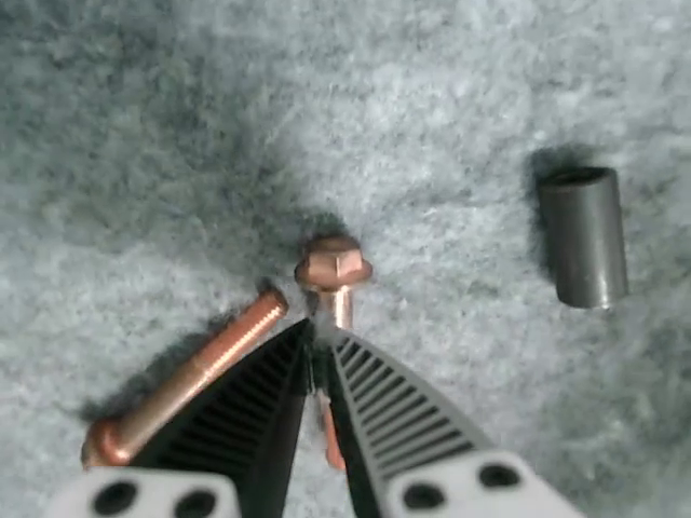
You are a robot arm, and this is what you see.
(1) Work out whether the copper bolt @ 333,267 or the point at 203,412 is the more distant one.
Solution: the copper bolt @ 333,267
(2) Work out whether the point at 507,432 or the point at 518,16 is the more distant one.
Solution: the point at 507,432
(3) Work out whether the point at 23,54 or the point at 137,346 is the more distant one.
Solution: the point at 137,346
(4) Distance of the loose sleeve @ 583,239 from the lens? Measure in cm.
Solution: 12.3 centimeters
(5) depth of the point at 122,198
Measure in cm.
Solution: 12.7 centimeters
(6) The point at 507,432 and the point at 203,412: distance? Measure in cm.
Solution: 10.0 centimeters
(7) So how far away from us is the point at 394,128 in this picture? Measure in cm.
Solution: 12.3 centimeters
